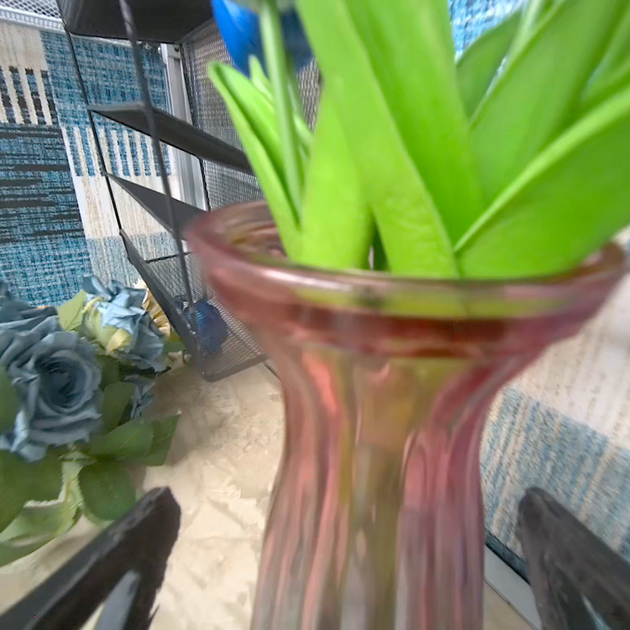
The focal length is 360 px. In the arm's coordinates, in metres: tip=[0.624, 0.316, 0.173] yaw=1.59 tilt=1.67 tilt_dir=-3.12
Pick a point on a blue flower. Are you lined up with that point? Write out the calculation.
Blue flower: pixel (45, 357)
Going straight down, the gripper lands: below the picture
Gap right in the picture ≈ -0.188 m
Gap up in the picture ≈ 0.135 m
Picture right, in the arm's axes = (cos(yaw), sin(yaw)) = (cos(1.59), sin(1.59)) = (-0.019, 1.000)
Picture up, in the arm's axes = (-sin(yaw), cos(yaw)) = (-1.000, -0.019)
Move = gap right × picture right + gap up × picture up = -0.188 × (-0.019, 1.000) + 0.135 × (-1.000, -0.019) = (-0.131, -0.191) m
New position = tip + move = (0.624, 0.316) + (-0.131, -0.191) = (0.493, 0.125) m
Distance to move = √((-0.131)² + (-0.191)²) = 0.232 m
Lined up (within 0.02 m)? 0.232 ≥ 0.02, so no
